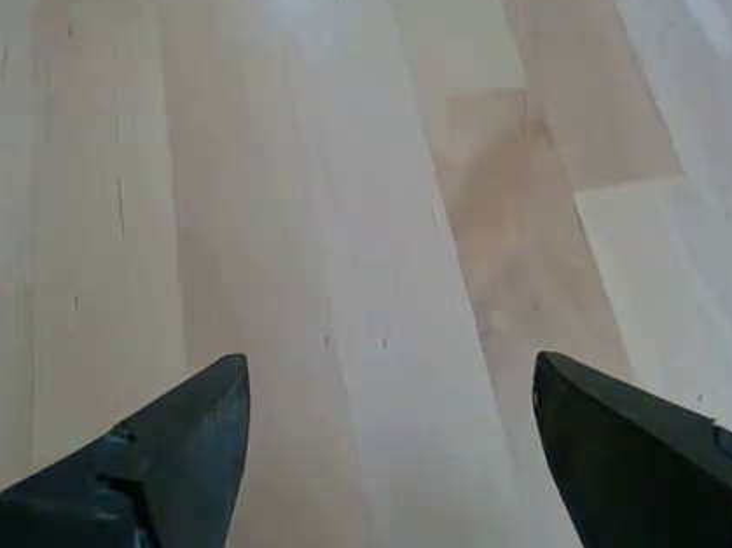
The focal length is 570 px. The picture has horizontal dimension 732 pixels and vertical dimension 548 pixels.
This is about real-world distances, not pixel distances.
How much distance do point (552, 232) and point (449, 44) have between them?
0.088 meters

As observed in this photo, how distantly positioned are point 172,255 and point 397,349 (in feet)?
0.264

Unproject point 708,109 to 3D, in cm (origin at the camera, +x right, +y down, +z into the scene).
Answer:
(13.5, -6.5, 23.4)

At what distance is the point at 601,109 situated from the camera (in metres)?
0.228

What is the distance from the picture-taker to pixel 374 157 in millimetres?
208

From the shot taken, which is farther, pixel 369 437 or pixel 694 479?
pixel 369 437

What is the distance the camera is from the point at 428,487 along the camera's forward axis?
0.553 ft

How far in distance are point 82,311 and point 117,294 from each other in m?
0.012

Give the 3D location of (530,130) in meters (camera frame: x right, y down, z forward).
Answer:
(0.062, -0.055, 0.221)

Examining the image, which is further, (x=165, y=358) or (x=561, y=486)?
(x=165, y=358)

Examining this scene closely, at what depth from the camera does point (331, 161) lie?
0.206m

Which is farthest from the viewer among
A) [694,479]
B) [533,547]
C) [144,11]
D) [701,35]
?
[701,35]

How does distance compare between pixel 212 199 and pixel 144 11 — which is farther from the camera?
pixel 144 11

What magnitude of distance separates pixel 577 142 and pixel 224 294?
0.143 metres

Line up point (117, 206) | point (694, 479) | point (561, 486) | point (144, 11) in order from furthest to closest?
point (144, 11) → point (117, 206) → point (561, 486) → point (694, 479)

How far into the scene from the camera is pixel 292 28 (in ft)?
0.743

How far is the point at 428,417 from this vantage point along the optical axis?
176 mm

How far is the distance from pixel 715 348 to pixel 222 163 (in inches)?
7.09

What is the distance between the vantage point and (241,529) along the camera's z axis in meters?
0.158

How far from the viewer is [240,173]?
20.0 cm

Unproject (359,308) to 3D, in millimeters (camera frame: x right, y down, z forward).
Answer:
(-3, 11, 186)

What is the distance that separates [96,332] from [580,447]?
0.145 metres

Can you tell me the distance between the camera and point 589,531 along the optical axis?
0.088m
